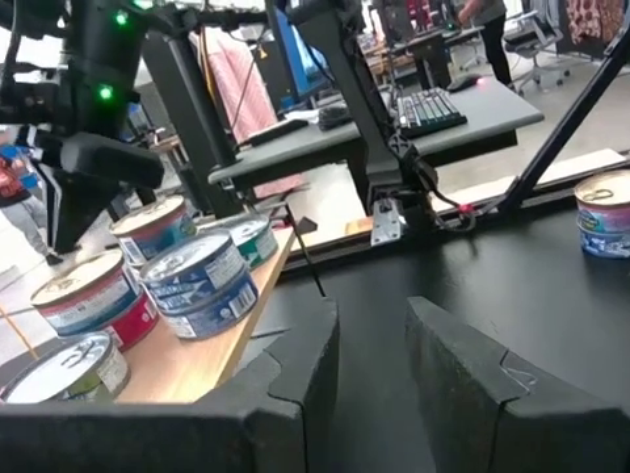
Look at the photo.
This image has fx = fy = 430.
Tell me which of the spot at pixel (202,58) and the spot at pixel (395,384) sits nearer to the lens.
the spot at pixel (395,384)

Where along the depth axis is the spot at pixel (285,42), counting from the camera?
~93.8 cm

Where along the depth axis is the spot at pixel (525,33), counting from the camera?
~374.4 cm

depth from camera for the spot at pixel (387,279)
~62.4 cm

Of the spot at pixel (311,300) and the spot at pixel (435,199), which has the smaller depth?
the spot at pixel (311,300)

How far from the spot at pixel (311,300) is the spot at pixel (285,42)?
~59.8 cm

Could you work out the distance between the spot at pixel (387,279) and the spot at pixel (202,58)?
~78.6 cm

